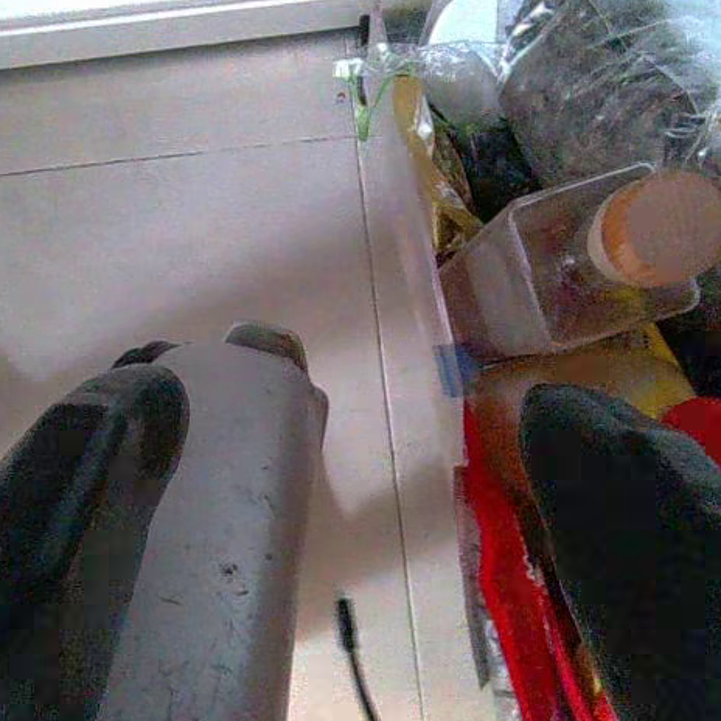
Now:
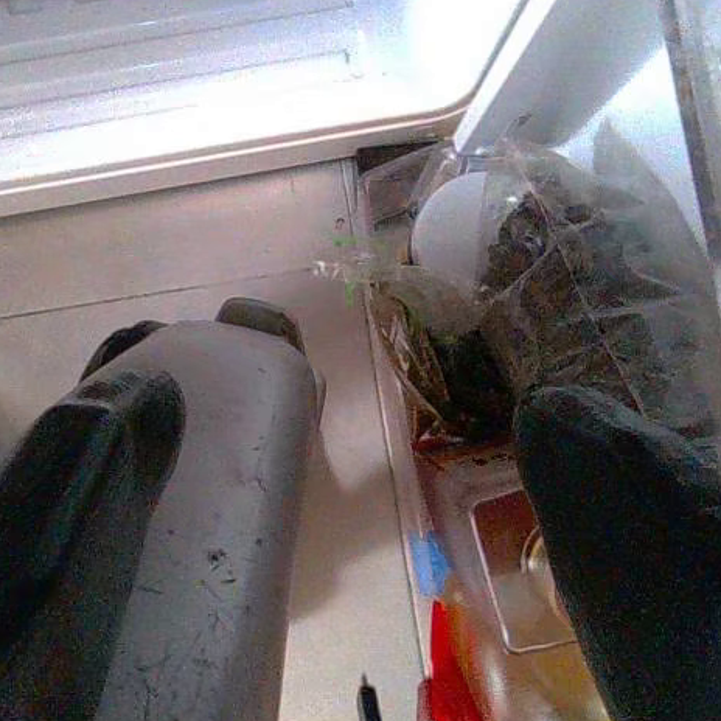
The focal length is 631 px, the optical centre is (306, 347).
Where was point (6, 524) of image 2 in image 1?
on the gripper
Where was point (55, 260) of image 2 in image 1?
[55, 119]
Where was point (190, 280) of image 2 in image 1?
[189, 146]
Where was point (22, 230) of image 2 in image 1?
[24, 87]
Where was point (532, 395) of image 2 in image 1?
on the gripper
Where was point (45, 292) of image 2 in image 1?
[45, 152]
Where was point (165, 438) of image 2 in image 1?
on the gripper
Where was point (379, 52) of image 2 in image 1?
out of view
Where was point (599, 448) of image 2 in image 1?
on the gripper
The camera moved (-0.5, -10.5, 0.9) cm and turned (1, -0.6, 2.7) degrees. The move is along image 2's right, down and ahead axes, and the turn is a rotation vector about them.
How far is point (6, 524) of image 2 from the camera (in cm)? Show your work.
In image 1: it moves with the camera, so can't triangulate
Depth by eye ≈ 6.1 cm
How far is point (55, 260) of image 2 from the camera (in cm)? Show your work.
In image 1: (55, 119)
Lens distortion: small
With the camera's turn undone = (55, 119) rotated by (-1, 0.6, -2.7) degrees = (54, 144)
Shift in y = 144 - 260 = -116 px
Pixels from centre = 144 - 347 = -203 px
Depth = (focal length · move down - pixels from centre · move ahead) / shift = (631 · (-10.5) - (-203) · 0.9) / (-116) = (-6625.5 - (-182.7)) / (-116) = -6442.8 / (-116) = 55.5 cm
